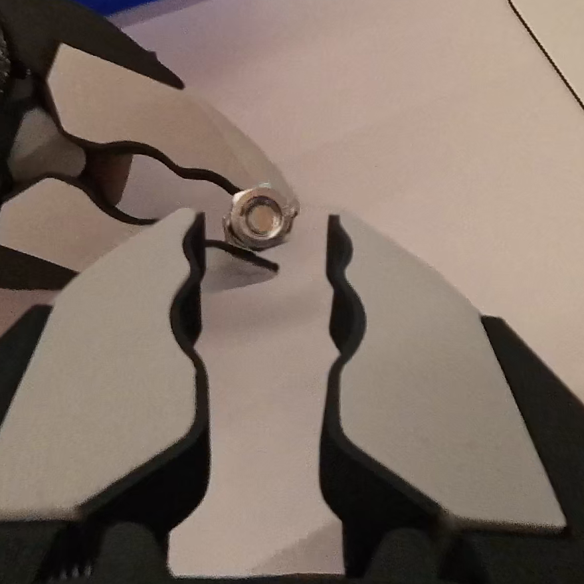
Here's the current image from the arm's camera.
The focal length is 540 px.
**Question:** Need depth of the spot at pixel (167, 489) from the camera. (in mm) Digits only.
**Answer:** 73

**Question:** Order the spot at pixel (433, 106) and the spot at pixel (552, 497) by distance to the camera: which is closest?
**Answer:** spot at pixel (552, 497)

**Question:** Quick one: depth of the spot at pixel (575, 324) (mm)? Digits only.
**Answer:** 304

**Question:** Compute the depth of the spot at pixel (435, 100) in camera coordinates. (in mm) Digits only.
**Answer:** 332

